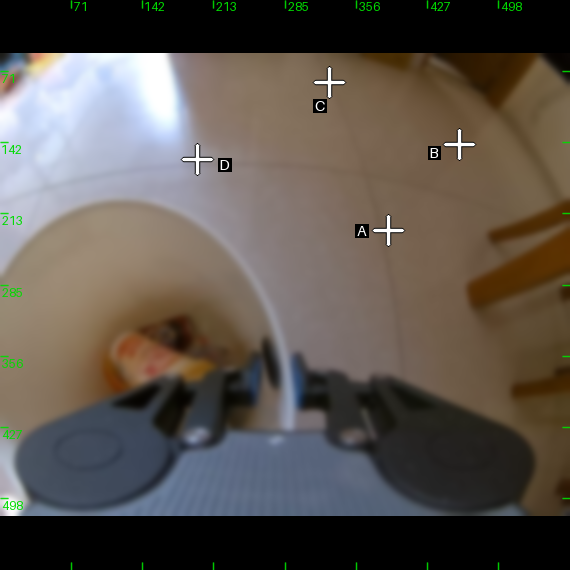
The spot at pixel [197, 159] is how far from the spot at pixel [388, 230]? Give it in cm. 43.2
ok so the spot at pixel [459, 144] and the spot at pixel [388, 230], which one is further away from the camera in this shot spot at pixel [459, 144]
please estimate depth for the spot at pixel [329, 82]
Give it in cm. 66.4
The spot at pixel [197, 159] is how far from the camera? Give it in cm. 48.9
